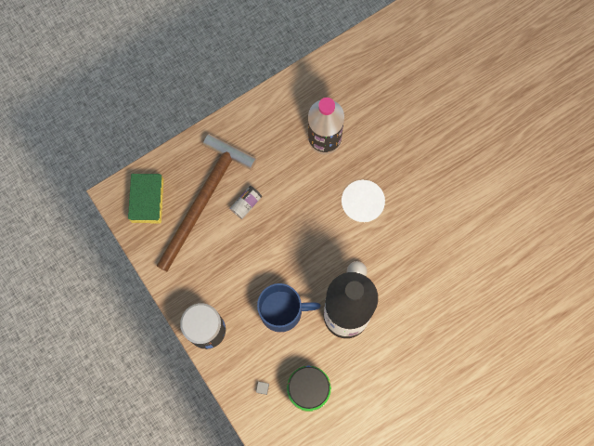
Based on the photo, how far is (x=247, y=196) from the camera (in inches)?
67.85

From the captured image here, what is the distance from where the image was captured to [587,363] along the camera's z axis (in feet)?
5.485

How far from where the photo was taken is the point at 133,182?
5.689ft

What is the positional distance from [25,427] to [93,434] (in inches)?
7.19

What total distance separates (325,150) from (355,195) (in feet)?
0.360

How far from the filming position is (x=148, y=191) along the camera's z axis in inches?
68.08

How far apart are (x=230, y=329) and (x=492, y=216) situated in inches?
22.21

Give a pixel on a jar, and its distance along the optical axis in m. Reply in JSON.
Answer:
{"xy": [308, 388], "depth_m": 1.573}

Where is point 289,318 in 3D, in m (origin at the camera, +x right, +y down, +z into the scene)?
(-0.015, 0.184, 1.695)

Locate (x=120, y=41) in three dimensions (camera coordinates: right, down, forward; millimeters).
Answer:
(-523, -537, 2586)

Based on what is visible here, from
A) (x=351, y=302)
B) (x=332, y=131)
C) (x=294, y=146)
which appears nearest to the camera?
(x=351, y=302)

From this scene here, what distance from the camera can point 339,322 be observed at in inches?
58.81

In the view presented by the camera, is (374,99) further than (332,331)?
Yes

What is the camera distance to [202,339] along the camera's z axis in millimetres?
1581

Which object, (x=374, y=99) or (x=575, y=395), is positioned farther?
(x=374, y=99)

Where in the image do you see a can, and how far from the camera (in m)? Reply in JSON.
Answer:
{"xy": [202, 326], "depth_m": 1.587}

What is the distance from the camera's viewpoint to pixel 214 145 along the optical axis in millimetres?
1757

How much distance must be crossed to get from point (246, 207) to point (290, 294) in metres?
0.191

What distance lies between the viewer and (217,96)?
2542mm
